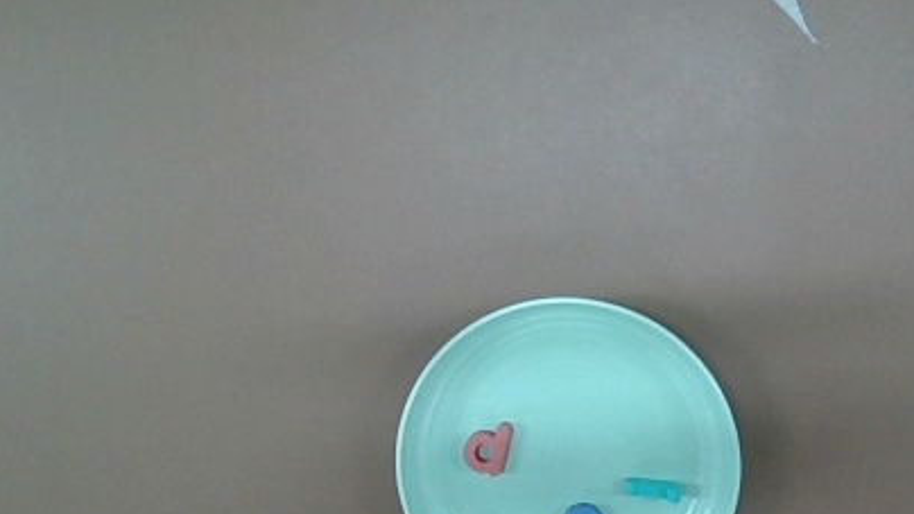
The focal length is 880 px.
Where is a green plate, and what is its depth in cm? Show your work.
Pixel: (605, 397)
Edge pixels: (397, 465), (738, 465)
Size in the image = 738 - 397 = 341 px
Actual size: about 19.6 cm
Distance = focal length * actual size / size in the image = 880 * 19.6 / 341 = 50.6 cm
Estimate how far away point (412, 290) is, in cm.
51.7
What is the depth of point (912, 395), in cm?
50.7
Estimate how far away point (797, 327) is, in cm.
50.5
